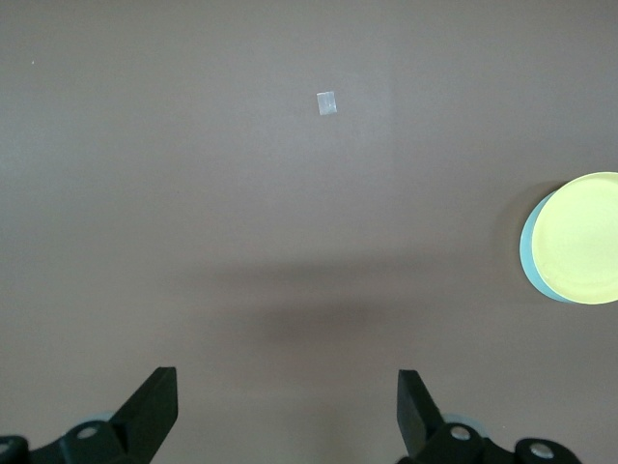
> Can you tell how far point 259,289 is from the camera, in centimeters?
57.0 cm
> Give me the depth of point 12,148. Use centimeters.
54.2 cm
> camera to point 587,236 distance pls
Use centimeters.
53.4 cm
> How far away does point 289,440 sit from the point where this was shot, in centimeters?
61.1 cm
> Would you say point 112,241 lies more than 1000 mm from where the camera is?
no
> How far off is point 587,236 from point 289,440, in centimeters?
55.4 cm
